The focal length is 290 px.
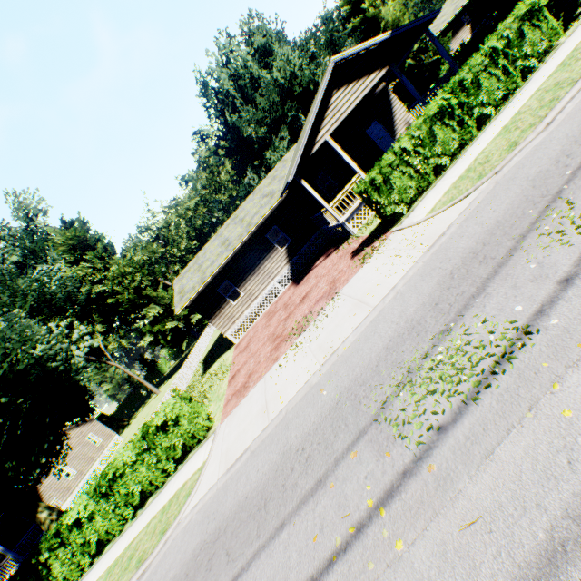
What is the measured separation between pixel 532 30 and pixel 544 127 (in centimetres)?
702

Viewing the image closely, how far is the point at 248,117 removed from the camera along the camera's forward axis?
52.8 m

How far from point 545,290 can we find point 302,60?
5276cm

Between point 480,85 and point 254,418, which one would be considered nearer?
point 254,418

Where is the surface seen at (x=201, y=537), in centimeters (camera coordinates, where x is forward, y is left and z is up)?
(661, 204, -563)

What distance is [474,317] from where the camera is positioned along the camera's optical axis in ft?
15.7

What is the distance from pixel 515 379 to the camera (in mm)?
3572

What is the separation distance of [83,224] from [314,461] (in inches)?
1888

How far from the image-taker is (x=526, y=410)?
324cm

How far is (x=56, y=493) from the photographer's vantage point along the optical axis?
2625cm

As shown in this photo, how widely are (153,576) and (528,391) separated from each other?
9.18 meters

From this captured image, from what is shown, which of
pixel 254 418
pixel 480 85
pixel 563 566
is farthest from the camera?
pixel 480 85

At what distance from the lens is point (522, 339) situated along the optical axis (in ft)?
12.7

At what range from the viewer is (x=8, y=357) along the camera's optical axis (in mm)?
9250

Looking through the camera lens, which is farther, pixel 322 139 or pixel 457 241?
pixel 322 139

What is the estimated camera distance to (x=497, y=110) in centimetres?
1123

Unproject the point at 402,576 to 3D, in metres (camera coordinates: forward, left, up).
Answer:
(3.06, -1.18, -3.02)

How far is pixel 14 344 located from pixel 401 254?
12.3 m

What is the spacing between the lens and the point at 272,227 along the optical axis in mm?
20016

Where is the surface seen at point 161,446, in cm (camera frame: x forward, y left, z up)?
(1128, 502, -605)

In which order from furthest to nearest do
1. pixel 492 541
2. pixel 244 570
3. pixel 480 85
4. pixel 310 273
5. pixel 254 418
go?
1. pixel 310 273
2. pixel 480 85
3. pixel 254 418
4. pixel 244 570
5. pixel 492 541

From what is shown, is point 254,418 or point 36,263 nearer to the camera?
point 254,418

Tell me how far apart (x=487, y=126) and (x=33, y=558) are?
23.3m
